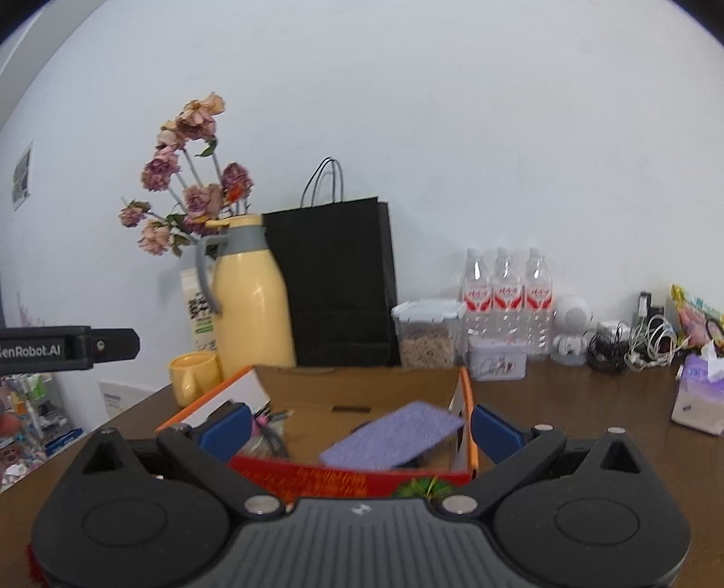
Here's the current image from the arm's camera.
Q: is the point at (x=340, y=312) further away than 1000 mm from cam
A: no
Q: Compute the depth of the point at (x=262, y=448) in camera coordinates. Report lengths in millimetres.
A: about 352 mm
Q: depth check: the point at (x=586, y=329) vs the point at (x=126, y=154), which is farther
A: the point at (x=126, y=154)
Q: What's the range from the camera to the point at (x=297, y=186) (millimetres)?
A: about 699 mm
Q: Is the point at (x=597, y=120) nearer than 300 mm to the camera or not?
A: no
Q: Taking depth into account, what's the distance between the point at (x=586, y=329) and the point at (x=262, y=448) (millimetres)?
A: about 625 mm
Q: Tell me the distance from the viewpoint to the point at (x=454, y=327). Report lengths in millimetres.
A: about 560 mm
